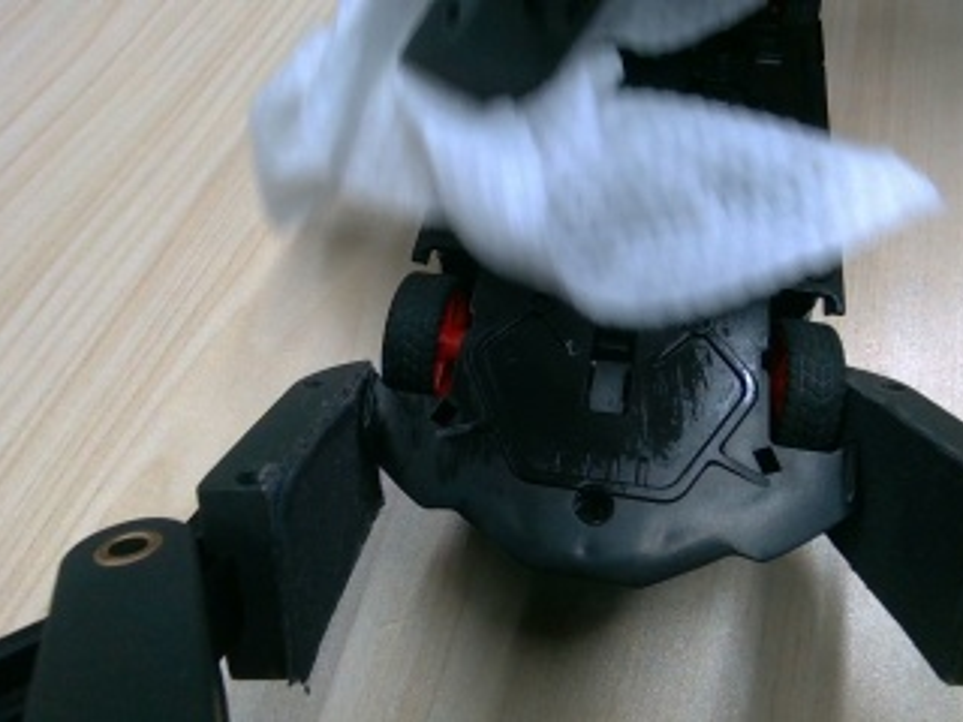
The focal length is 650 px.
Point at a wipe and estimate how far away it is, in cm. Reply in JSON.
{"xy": [606, 182], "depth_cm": 8.1}
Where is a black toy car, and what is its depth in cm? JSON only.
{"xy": [606, 437], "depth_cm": 7.8}
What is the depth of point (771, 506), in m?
0.075
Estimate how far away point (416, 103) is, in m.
0.098
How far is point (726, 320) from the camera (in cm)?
8.4
